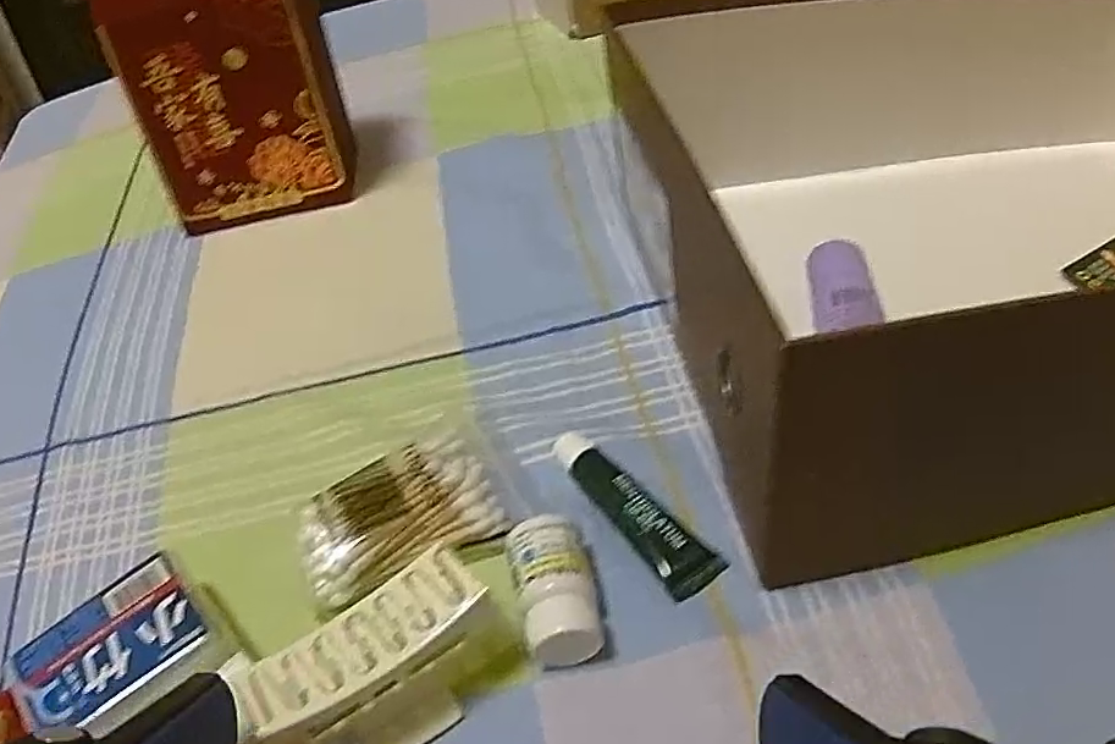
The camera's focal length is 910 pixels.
Toward the small white bottle, the purple tube must move in the image in this vertical direction: down.
To reach the purple tube, the small white bottle would have to move horizontally in the image, toward the right.
